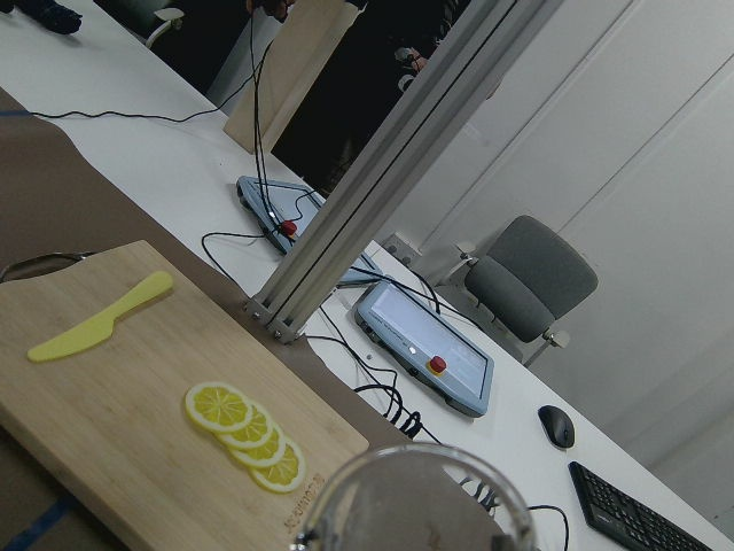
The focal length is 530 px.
nearer of pixel (126,227) and pixel (587,290): pixel (126,227)
